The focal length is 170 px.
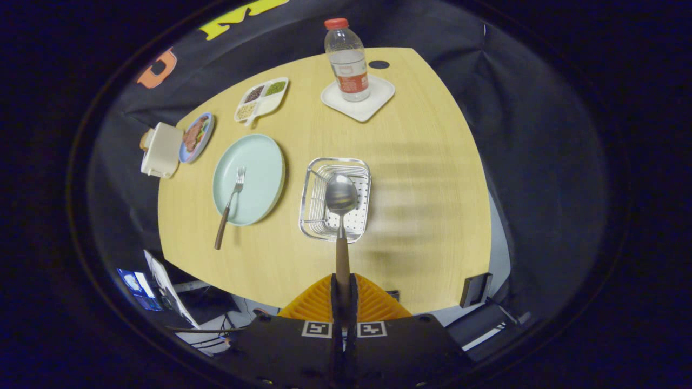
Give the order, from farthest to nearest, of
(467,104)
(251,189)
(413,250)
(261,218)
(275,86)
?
(467,104) > (275,86) > (251,189) > (261,218) > (413,250)

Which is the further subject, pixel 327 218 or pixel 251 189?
pixel 251 189

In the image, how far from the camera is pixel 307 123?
0.325 metres

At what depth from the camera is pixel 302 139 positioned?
32.0cm

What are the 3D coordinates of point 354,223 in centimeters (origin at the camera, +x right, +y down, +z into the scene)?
(0.6, 4.8, 27.5)

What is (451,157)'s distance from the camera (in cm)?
27.1

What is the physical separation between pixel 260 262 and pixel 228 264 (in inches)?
4.45

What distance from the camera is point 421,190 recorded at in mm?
271

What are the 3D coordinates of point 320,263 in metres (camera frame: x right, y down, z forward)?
(-0.053, 0.131, 0.278)

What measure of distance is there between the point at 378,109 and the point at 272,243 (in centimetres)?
36.7

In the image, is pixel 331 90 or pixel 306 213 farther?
pixel 331 90

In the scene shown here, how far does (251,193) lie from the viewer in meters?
0.316

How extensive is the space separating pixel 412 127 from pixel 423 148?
0.053 m

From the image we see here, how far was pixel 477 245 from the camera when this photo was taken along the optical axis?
0.781 ft

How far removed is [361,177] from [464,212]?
192 mm

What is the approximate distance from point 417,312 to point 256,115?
0.605m

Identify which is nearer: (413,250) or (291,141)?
(413,250)

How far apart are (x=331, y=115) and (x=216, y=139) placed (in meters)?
0.365

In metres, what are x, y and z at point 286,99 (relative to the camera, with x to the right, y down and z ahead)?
(-0.164, -0.285, 0.351)

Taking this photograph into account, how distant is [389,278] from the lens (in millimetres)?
256

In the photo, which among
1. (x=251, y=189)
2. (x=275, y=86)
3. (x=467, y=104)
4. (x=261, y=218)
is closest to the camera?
(x=261, y=218)

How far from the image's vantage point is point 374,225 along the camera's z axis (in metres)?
0.274

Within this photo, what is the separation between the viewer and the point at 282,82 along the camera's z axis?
0.350m
